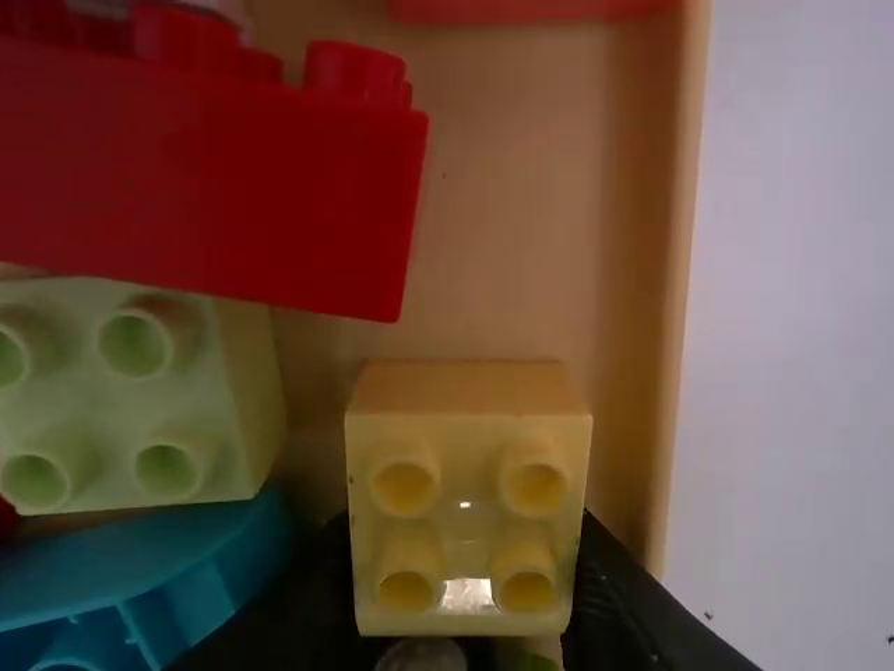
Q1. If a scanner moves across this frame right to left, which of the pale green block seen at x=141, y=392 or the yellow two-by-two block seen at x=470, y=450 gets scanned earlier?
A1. the yellow two-by-two block

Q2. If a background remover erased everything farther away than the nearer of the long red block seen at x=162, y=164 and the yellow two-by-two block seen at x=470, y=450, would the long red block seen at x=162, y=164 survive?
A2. yes

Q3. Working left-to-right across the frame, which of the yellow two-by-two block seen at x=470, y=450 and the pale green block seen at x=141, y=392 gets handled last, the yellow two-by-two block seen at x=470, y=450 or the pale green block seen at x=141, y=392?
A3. the yellow two-by-two block

